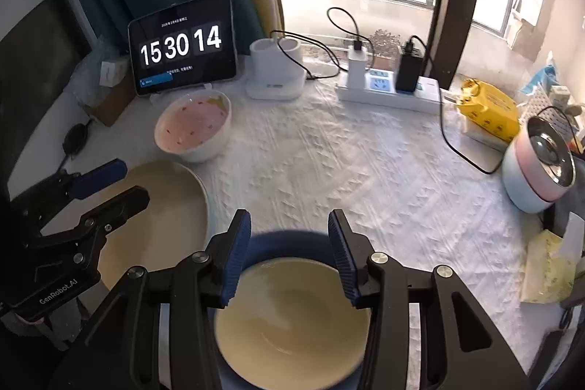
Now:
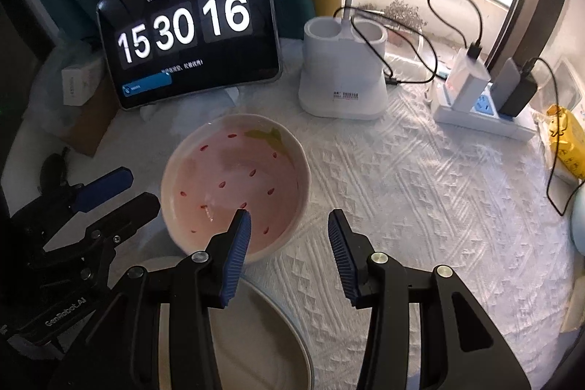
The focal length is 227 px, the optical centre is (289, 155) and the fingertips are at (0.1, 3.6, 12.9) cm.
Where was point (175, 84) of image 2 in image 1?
[174, 81]
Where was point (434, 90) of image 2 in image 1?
[340, 79]
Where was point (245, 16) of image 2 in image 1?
[218, 40]
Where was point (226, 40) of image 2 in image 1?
[206, 54]
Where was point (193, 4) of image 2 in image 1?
[188, 31]
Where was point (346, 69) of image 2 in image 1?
[274, 69]
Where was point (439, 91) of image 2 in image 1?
[342, 79]
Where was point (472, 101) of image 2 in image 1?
[362, 80]
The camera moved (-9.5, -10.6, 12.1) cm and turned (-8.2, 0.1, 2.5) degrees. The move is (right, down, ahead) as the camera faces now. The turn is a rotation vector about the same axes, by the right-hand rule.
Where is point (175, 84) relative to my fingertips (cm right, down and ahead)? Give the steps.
In image 1: (174, 81)
Lens distortion: too large to triangulate
Depth by eye: about 25.6 cm
Right of the camera: about -14.7 cm
Down from the camera: about -9.2 cm
Offset = (right, down, depth) - fingertips = (-14.7, -9.2, 25.6) - (0.1, 3.6, 12.9) = (-14.8, -12.8, 12.7) cm
Is that point where the fingertips would close? no
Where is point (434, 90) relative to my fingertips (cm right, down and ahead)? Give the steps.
In image 1: (340, 79)
Lens distortion: too large to triangulate
Depth by eye: about 22.2 cm
Right of the camera: about 17.3 cm
Down from the camera: about -7.7 cm
Offset = (right, down, depth) - fingertips = (17.3, -7.7, 22.2) - (0.1, 3.6, 12.9) = (17.2, -11.3, 9.3) cm
Is that point where the fingertips would close? no
